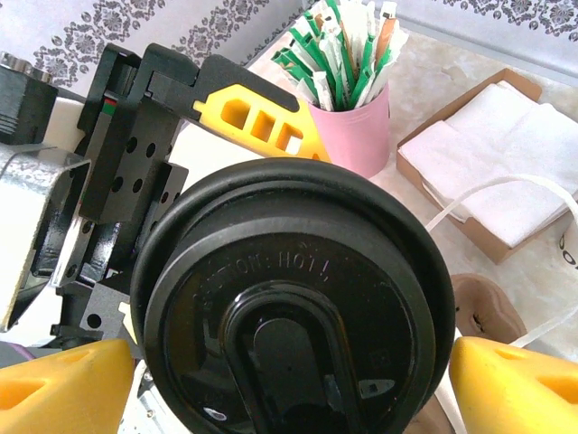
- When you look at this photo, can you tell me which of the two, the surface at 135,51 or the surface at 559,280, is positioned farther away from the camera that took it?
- The surface at 135,51 is further.
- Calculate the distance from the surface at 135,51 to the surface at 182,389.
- 70.0 centimeters or so.
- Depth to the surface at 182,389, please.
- About 9.4 centimeters from the camera.
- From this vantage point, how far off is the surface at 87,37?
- That's 57.7 centimeters.
